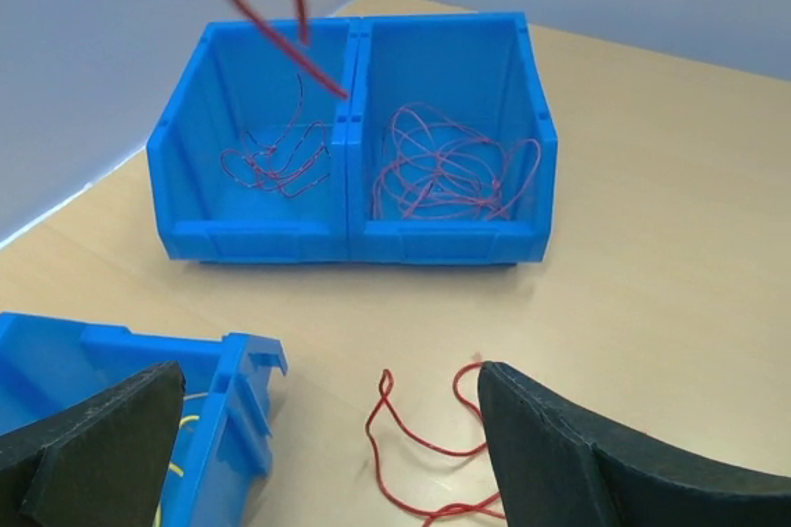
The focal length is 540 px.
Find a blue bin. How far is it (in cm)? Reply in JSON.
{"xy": [465, 65], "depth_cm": 52.6}
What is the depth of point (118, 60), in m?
0.542
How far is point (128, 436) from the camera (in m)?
0.115
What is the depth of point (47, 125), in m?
0.510
